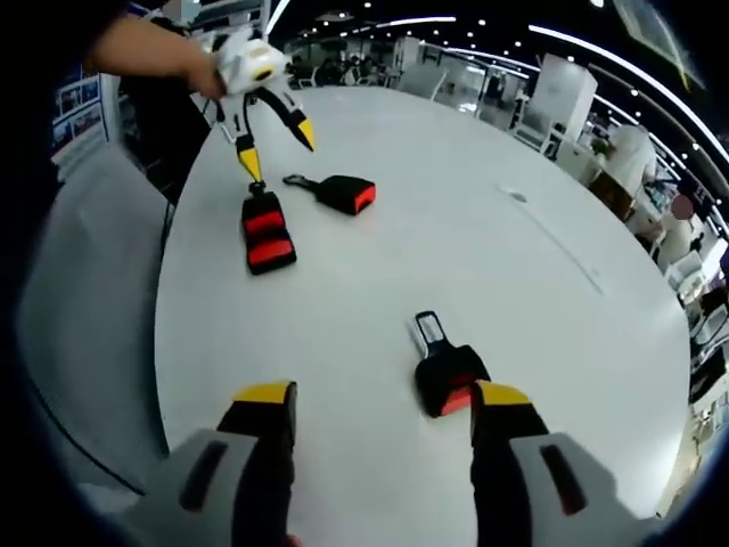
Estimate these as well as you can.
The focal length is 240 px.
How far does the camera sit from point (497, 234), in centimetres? Approximately 31.2 centimetres
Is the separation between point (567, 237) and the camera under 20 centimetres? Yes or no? No
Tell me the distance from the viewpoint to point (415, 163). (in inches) Approximately 17.0 inches
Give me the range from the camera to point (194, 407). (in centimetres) Approximately 14.2 centimetres
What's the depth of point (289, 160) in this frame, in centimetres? Approximately 41.1 centimetres
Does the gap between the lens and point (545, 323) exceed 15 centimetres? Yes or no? Yes
